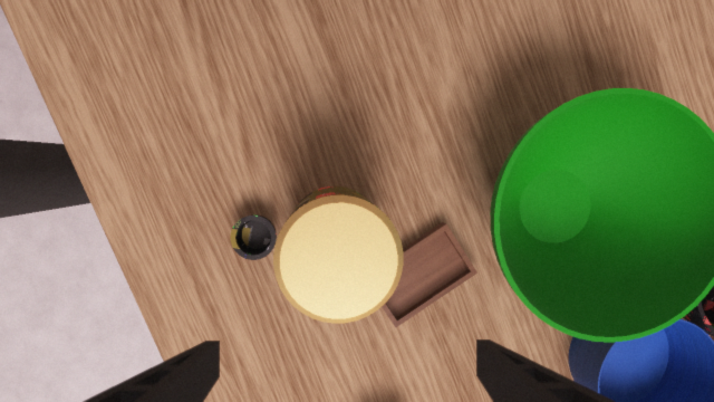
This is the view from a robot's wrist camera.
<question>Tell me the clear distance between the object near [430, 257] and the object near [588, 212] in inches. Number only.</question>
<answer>1.3</answer>
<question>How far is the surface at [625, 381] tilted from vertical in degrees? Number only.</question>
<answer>90</answer>
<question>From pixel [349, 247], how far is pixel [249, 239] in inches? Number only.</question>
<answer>5.1</answer>
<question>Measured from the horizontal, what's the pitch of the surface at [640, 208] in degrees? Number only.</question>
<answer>52</answer>
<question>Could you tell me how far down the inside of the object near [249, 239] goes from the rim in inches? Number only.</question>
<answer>0.6</answer>
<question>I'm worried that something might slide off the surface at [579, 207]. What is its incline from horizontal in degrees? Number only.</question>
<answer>0</answer>
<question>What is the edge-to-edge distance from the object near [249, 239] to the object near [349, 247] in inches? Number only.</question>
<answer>0.3</answer>
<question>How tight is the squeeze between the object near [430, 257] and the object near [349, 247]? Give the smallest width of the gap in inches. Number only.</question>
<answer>0.2</answer>
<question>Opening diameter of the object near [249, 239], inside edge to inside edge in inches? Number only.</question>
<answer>1.0</answer>
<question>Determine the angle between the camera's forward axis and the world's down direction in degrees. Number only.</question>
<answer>6</answer>
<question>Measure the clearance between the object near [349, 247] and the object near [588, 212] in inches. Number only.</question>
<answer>2.5</answer>
